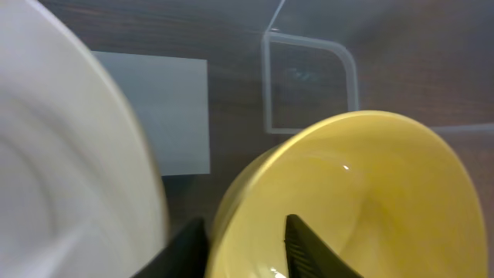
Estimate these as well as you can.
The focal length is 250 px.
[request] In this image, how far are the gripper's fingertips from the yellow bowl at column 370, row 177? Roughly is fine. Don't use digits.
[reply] Seventy-one millimetres.
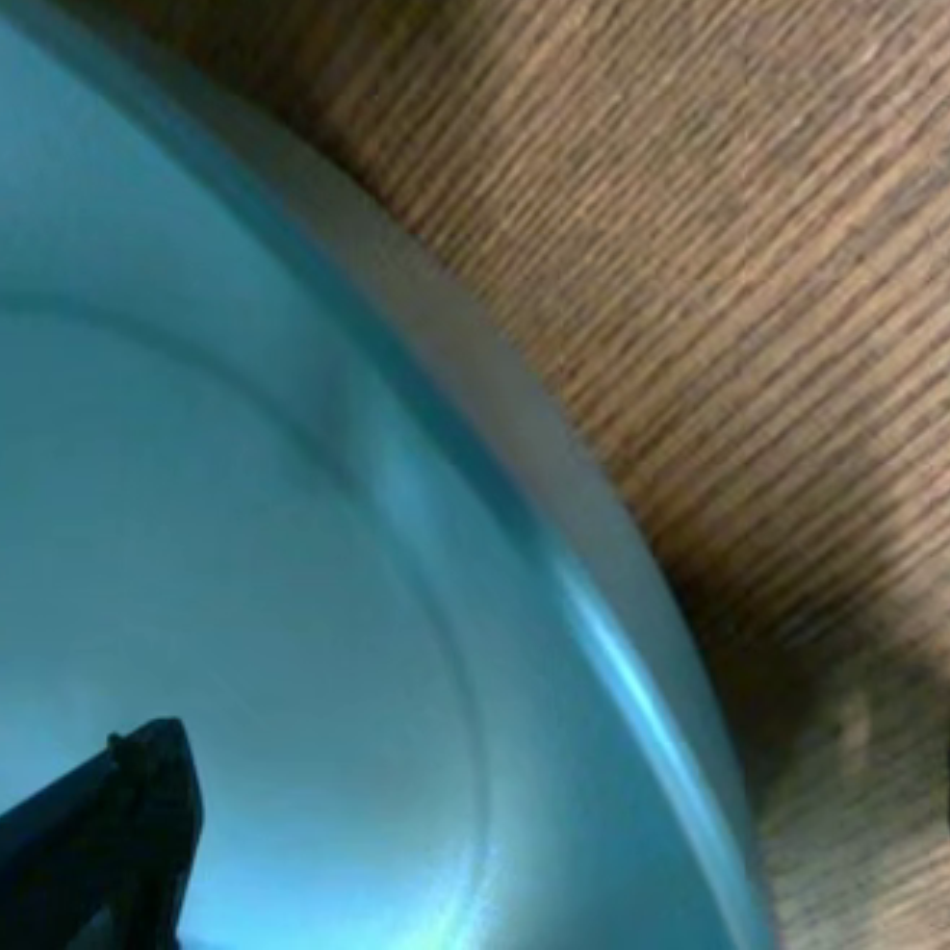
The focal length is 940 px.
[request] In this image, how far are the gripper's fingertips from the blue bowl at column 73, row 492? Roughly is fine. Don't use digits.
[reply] Seventy-three millimetres.
